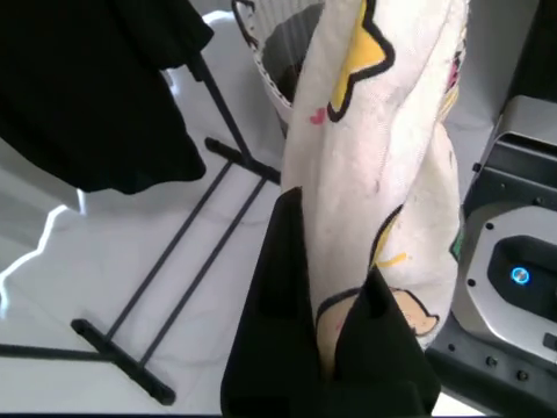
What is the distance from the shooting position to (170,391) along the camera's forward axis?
101.9cm

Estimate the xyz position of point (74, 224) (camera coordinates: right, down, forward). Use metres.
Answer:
(-0.710, 0.055, 1.300)

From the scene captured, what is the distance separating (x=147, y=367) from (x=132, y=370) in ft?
0.141

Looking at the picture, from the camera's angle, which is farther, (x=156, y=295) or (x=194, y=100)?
(x=194, y=100)

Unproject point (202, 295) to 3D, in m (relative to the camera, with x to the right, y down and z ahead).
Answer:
(-0.228, 0.260, 1.130)

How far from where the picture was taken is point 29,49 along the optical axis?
0.519 metres

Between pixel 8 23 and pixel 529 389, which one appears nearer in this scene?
pixel 529 389

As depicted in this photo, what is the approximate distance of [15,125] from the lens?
2.159 feet

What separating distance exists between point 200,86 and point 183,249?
65.3 centimetres

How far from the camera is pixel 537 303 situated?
35.8cm

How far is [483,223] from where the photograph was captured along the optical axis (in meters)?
0.376

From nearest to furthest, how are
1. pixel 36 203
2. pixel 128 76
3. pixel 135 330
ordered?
1. pixel 128 76
2. pixel 135 330
3. pixel 36 203

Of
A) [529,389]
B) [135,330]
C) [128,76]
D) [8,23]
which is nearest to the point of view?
[529,389]

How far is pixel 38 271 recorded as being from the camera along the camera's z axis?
124.6cm

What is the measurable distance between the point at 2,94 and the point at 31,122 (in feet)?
0.235

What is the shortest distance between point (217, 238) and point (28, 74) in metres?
0.727

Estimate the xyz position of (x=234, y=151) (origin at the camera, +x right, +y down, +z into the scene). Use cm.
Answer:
(-14.8, -19.5, 128.6)

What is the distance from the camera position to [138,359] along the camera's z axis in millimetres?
1084

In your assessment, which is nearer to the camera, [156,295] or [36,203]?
[156,295]

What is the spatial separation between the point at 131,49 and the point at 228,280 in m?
0.753

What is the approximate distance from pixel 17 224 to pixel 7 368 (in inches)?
19.35

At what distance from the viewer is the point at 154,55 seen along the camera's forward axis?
0.542 metres

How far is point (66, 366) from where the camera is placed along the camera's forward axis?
109.9cm
